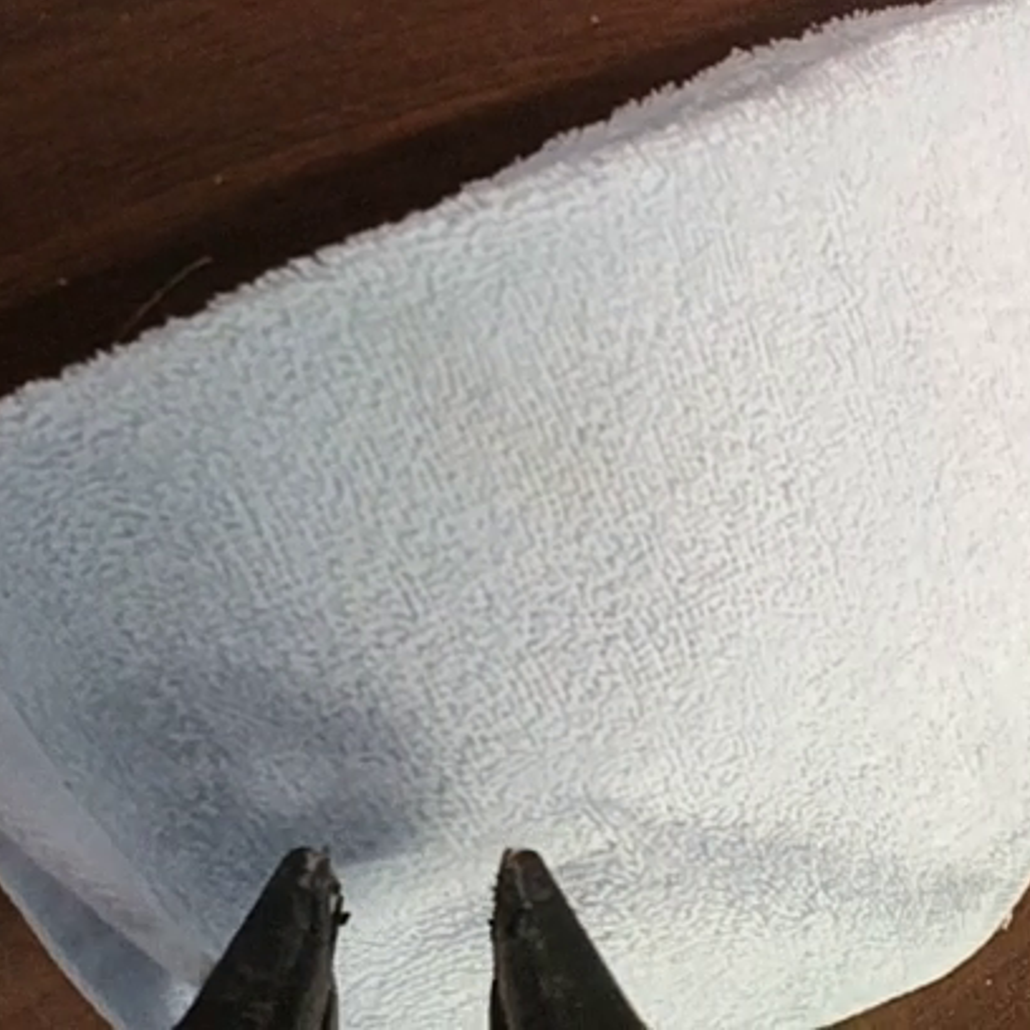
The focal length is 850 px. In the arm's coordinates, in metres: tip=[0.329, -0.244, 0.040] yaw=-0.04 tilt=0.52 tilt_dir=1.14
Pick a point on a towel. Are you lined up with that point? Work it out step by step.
Towel: pixel (632, 503)
Where the gripper would land: (384, 837)
Gap right in the image ~ 0.036 m
Gap up in the image ~ 0.046 m
Image right, in the arm's axes = (cos(yaw), sin(yaw)) = (cos(-0.04), sin(-0.04)) = (0.999, -0.040)
Image up, in the arm's axes = (-sin(yaw), cos(yaw)) = (0.040, 0.999)
Move = gap right * image right + gap up * image up = 0.036 * (0.999, -0.040) + 0.046 * (0.040, 0.999) = (0.038, 0.045) m
Target = tip + move = (0.329, -0.244) + (0.038, 0.045) = (0.367, -0.199) m
Distance to move = sqrt(0.038**2 + 0.045**2) = 0.059 m
Lined up (within 0.02 m)? 0.059 >= 0.02, so no
